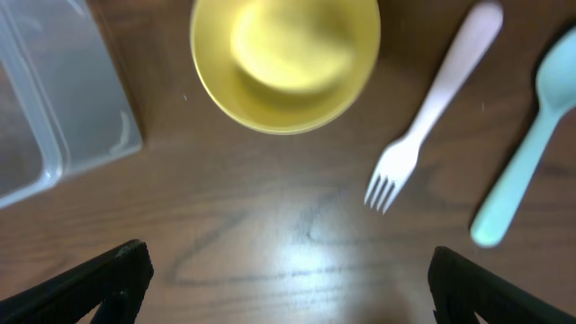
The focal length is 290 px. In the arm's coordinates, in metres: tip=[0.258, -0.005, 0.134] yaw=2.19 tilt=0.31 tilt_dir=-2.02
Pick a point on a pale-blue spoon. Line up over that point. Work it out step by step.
Pale-blue spoon: pixel (556, 71)
Where the gripper would land: (313, 176)
Error right in the picture: about 0.160 m
Error up in the picture: about 0.079 m
Picture right, in the arm's axes = (cos(yaw), sin(yaw)) = (cos(2.19), sin(2.19)) = (-0.580, 0.814)
Picture up, in the arm's axes = (-sin(yaw), cos(yaw)) = (-0.814, -0.580)
Move = error right * picture right + error up * picture up = 0.160 * (-0.580, 0.814) + 0.079 * (-0.814, -0.580) = (-0.157, 0.084) m
New position = tip + move = (0.258, -0.005) + (-0.157, 0.084) = (0.101, 0.079) m
Distance to move = sqrt((-0.157)^2 + 0.084^2) = 0.178 m
Lined up before moving (within 0.02 m)? 0.178 >= 0.02, so no
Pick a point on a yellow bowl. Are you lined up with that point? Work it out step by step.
Yellow bowl: pixel (274, 109)
Where the gripper would land: (313, 176)
Error right in the picture: about -0.031 m
Error up in the picture: about 0.054 m
Picture right, in the arm's axes = (cos(yaw), sin(yaw)) = (cos(2.19), sin(2.19)) = (-0.580, 0.814)
Picture up, in the arm's axes = (-sin(yaw), cos(yaw)) = (-0.814, -0.580)
Move = error right * picture right + error up * picture up = -0.031 * (-0.580, 0.814) + 0.054 * (-0.814, -0.580) = (-0.026, -0.057) m
New position = tip + move = (0.258, -0.005) + (-0.026, -0.057) = (0.232, -0.062) m
Distance to move = sqrt((-0.026)^2 + (-0.057)^2) = 0.063 m
Lined up (within 0.02 m)? 0.063 >= 0.02, so no
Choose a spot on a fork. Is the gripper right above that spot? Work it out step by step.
Fork: pixel (481, 27)
Where the gripper would land: (313, 176)
Error right in the picture: about 0.111 m
Error up in the picture: about 0.109 m
Picture right, in the arm's axes = (cos(yaw), sin(yaw)) = (cos(2.19), sin(2.19)) = (-0.580, 0.814)
Picture up, in the arm's axes = (-sin(yaw), cos(yaw)) = (-0.814, -0.580)
Move = error right * picture right + error up * picture up = 0.111 * (-0.580, 0.814) + 0.109 * (-0.814, -0.580) = (-0.153, 0.027) m
New position = tip + move = (0.258, -0.005) + (-0.153, 0.027) = (0.105, 0.022) m
Distance to move = sqrt((-0.153)^2 + 0.027^2) = 0.155 m
Lined up (within 0.02 m)? 0.155 >= 0.02, so no
